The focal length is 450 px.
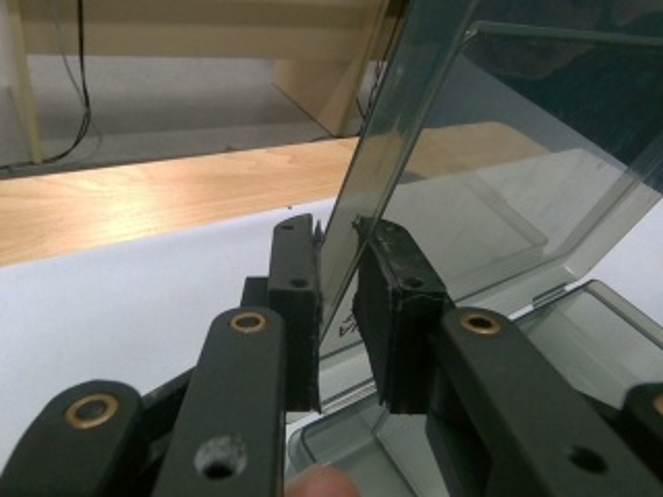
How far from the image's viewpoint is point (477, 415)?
2.39 inches

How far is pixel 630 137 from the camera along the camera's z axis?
20.8 cm

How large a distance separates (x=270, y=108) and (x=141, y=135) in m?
0.638

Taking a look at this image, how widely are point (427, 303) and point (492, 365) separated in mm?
18

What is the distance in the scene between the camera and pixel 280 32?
1.484 metres

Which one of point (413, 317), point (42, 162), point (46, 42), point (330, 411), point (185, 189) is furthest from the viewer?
point (42, 162)

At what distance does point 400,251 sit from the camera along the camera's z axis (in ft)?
0.314

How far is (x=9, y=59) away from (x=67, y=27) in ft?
0.794

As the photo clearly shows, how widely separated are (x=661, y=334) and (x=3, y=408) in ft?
0.952

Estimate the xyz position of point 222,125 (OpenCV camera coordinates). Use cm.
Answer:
(-45.2, -51.0, 182.7)

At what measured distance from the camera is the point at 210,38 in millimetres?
1364

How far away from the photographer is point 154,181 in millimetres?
315

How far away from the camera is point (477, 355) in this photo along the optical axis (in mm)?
66

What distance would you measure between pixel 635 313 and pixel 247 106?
196.9cm

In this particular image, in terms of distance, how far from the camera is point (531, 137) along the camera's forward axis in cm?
17.4

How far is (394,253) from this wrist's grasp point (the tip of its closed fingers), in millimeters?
23

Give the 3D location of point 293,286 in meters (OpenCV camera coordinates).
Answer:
(-0.007, 0.007, 0.083)

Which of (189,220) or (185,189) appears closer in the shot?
(189,220)

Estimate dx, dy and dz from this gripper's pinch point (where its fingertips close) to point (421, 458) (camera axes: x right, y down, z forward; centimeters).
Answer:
(3.4, 7.7, 6.0)

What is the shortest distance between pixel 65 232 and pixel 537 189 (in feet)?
0.834

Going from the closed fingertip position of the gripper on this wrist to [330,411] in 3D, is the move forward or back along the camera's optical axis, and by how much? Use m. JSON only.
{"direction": "forward", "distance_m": 0.023}

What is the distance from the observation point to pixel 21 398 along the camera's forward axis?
6.31 inches

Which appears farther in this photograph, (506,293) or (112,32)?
(112,32)

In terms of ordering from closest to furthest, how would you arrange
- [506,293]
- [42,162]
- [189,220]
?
[506,293] → [189,220] → [42,162]

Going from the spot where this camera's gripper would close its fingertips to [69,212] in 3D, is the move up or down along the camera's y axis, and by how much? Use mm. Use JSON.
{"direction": "up", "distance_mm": 25}

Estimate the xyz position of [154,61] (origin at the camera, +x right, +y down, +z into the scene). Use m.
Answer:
(-0.868, -0.920, 2.126)
